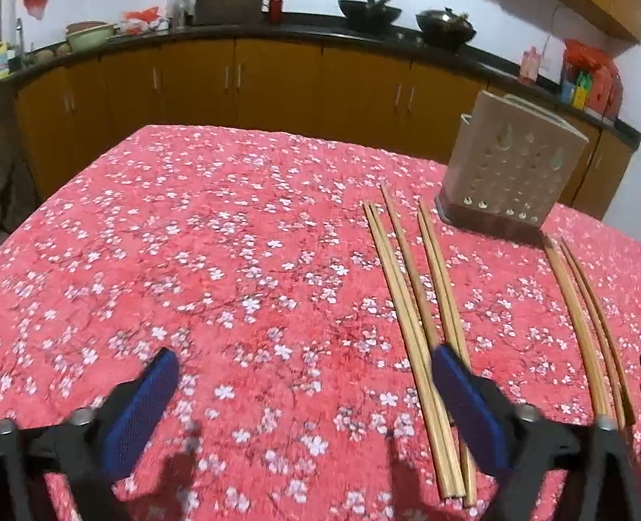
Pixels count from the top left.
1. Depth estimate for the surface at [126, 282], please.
Roughly 20.1 cm.
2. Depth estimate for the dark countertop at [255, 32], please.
Roughly 106.1 cm.
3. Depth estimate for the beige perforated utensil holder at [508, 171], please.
Roughly 26.3 cm.
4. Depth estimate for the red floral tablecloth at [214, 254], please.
Roughly 23.6 cm.
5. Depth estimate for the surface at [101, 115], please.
Roughly 124.9 cm.
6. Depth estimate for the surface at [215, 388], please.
Roughly 15.9 cm.
